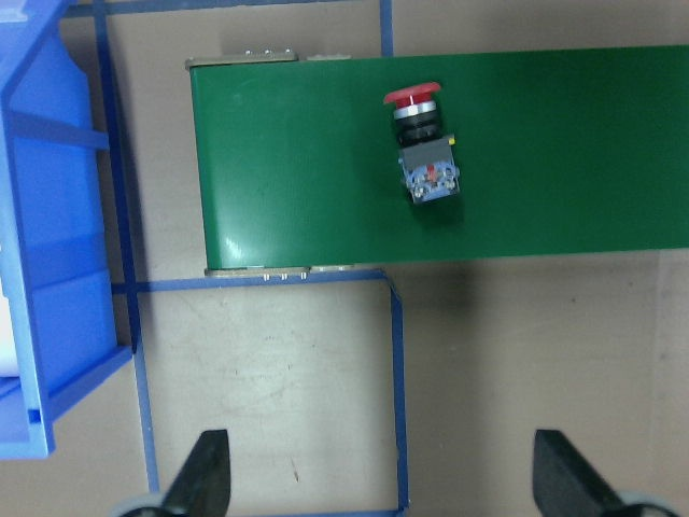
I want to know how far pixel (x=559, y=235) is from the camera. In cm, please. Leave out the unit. 37.4
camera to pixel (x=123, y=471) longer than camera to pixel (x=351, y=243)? yep
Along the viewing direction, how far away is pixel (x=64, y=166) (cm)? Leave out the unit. 37.8
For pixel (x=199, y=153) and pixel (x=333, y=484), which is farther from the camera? pixel (x=333, y=484)
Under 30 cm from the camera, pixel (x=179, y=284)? nope
